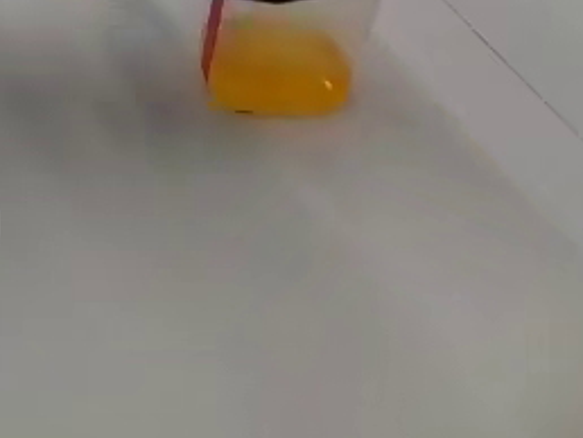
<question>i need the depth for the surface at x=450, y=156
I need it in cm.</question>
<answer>33.2 centimetres</answer>
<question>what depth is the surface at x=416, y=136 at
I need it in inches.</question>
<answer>13.2 inches</answer>
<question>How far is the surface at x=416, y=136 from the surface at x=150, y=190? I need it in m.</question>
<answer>0.109 metres</answer>
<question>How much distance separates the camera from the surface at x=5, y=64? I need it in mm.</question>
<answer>306 millimetres</answer>
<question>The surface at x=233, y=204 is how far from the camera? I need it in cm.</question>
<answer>28.6 centimetres</answer>
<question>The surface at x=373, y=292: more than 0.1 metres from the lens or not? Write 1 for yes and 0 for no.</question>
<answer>1</answer>
